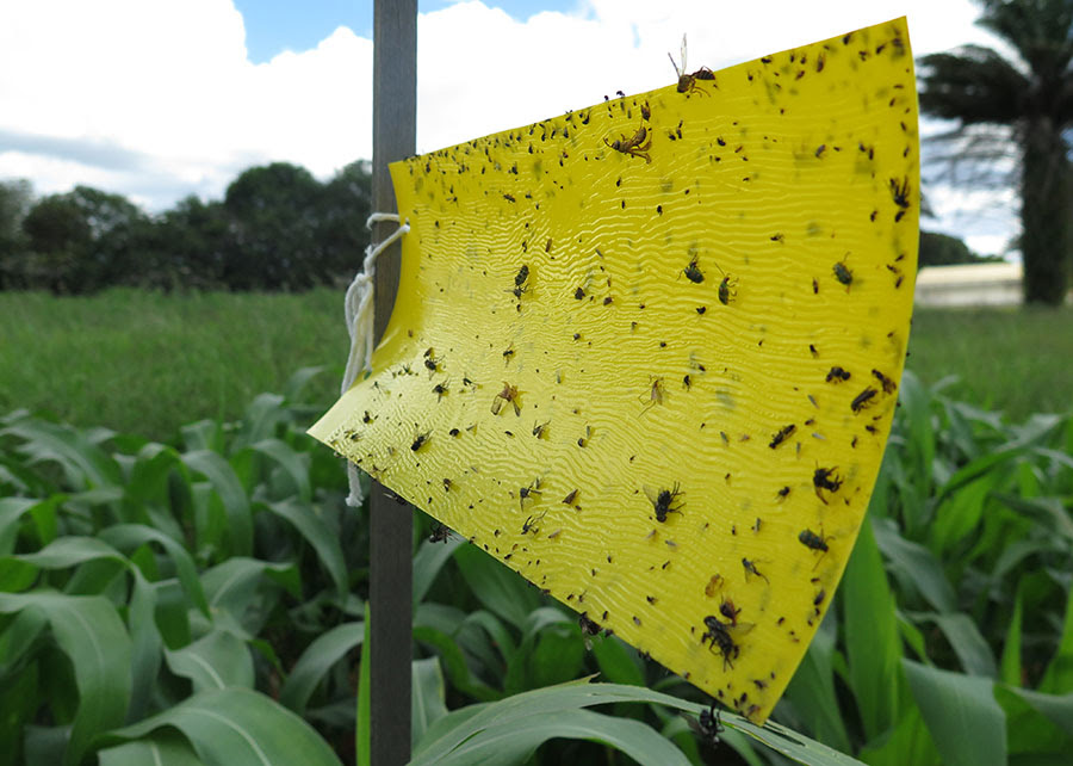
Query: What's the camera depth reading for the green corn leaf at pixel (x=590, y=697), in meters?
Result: 0.282
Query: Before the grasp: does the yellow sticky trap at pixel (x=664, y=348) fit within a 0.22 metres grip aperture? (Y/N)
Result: Y
